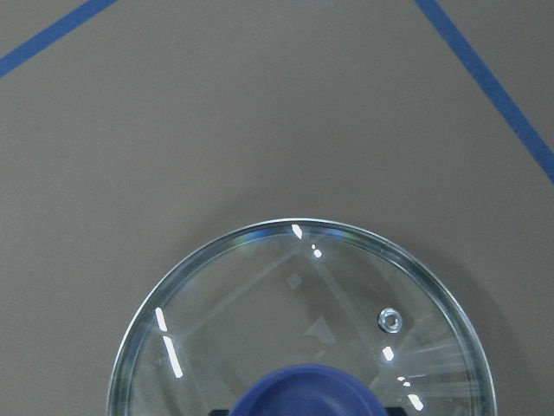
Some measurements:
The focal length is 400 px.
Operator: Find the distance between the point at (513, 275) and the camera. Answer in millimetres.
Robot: around 214mm
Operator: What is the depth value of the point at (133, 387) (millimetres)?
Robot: around 201mm
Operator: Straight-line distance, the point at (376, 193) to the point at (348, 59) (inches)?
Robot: around 3.0in
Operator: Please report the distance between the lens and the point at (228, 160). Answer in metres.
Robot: around 0.221m
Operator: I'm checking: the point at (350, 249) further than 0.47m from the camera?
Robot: no
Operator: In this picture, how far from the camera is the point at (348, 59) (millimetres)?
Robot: around 225mm
